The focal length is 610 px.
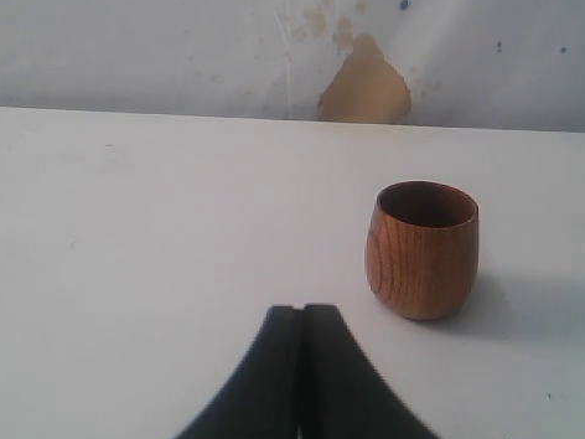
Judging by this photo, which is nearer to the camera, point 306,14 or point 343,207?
point 343,207

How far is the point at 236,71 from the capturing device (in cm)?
73.8

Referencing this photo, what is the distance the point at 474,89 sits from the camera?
72.4cm

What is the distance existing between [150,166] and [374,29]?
0.303m

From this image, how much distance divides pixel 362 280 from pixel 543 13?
417mm

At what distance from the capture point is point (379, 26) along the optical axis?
69.6 centimetres

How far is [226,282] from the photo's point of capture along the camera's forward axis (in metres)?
0.455

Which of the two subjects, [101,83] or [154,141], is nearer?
[154,141]

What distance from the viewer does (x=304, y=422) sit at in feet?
0.337

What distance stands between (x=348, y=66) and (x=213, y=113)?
18.1 cm

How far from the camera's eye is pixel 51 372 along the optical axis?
37.6 cm

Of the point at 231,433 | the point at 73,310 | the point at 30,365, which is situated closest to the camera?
the point at 231,433

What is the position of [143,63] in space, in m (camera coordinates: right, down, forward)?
(-0.185, -0.192, 0.745)

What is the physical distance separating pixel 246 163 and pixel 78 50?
283 millimetres

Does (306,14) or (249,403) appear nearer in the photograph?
(249,403)

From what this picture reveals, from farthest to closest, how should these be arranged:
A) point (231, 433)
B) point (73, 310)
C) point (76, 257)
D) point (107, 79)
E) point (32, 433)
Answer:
1. point (107, 79)
2. point (76, 257)
3. point (73, 310)
4. point (32, 433)
5. point (231, 433)

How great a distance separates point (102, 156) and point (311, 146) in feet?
0.738

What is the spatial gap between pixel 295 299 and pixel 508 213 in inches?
9.04

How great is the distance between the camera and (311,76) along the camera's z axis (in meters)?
0.732

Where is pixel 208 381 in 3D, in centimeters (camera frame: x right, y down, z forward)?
(-5.0, 9.5, 37.1)

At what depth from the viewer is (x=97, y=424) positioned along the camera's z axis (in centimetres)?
34.3

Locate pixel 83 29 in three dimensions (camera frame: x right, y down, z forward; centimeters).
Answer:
(-25.3, -23.1, 73.0)

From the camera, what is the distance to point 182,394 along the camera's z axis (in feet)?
1.188
